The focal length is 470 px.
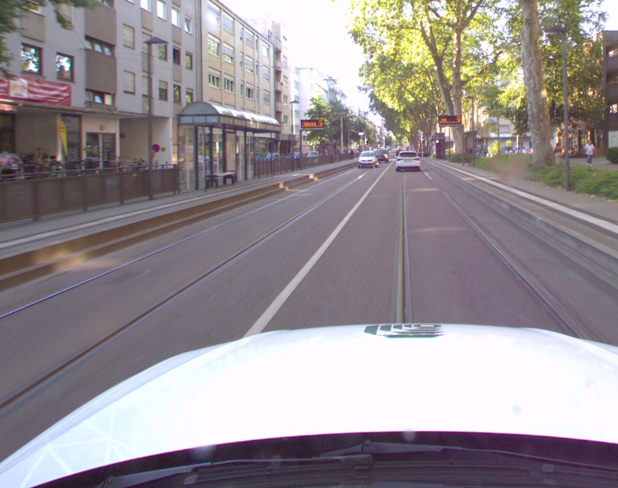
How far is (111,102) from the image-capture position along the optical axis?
28.3m

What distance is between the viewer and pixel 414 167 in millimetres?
30953

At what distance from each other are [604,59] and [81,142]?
47777 millimetres

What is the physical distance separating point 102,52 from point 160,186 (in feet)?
52.9

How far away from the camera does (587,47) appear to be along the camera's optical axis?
135 feet

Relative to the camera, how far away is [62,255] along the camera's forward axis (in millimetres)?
7597

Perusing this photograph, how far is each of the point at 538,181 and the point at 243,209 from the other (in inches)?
385

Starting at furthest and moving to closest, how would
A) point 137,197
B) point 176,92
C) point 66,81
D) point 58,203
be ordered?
point 176,92 → point 66,81 → point 137,197 → point 58,203

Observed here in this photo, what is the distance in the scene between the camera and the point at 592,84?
40151 mm

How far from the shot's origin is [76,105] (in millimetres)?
25376

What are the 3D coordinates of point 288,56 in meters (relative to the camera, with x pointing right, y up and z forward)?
(-2.91, 26.33, 65.25)

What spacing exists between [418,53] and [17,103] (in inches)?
1572

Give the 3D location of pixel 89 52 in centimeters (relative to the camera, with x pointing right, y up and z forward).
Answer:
(-1129, 998, 2571)

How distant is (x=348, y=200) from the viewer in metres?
14.4

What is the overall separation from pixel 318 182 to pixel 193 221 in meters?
13.2

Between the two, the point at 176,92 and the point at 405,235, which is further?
the point at 176,92

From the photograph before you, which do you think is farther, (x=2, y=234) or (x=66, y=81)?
(x=66, y=81)

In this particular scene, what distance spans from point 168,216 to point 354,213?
4.06 meters

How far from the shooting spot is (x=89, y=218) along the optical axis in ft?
33.7

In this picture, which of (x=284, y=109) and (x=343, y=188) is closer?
(x=343, y=188)

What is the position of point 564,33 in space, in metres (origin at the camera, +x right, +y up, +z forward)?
(6.97, 5.58, 11.13)

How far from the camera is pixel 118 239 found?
872cm

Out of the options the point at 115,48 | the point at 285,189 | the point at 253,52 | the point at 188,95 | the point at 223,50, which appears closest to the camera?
the point at 285,189
